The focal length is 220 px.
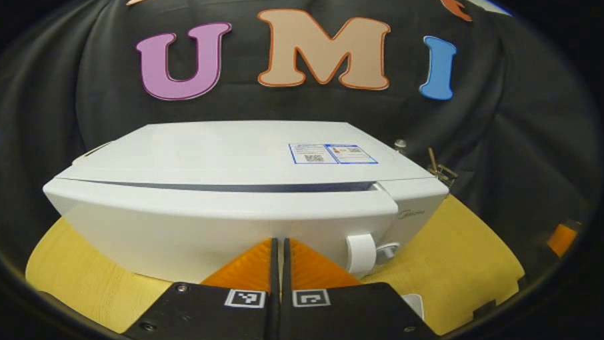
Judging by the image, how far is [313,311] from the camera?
2.63 inches

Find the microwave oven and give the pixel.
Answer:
(254, 151)

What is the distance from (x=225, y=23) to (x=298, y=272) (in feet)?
1.937

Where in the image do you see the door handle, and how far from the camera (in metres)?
(360, 254), 0.154 metres

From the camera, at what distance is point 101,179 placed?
12.9 cm

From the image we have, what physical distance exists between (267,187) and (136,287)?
0.318 metres

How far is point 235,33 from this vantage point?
40.8cm

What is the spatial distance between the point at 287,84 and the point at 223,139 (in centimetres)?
30.9

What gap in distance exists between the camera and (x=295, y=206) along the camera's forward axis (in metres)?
0.145

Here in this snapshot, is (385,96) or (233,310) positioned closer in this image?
(233,310)

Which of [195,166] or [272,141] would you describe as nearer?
[195,166]

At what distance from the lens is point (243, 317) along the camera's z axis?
60 millimetres

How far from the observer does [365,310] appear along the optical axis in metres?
0.066

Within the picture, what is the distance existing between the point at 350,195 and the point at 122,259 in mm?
277

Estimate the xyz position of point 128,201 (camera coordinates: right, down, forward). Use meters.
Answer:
(-0.128, 0.028, 0.118)

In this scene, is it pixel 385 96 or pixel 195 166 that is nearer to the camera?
pixel 195 166

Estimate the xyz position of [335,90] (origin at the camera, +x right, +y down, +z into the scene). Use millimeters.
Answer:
(91, -232, 512)

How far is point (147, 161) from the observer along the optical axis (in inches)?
6.83

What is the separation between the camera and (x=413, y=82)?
518 millimetres
